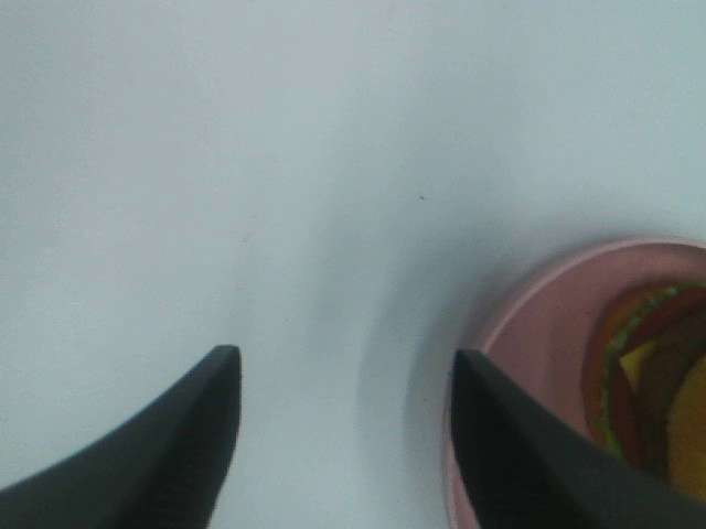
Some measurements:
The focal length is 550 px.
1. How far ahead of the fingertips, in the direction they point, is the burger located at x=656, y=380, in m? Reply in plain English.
About 0.089 meters, forward only.
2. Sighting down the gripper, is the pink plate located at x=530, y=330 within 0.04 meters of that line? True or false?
false
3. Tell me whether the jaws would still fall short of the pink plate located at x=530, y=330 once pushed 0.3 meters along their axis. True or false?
false
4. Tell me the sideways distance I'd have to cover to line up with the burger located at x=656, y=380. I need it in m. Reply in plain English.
Best guess: 0.125 meters right.
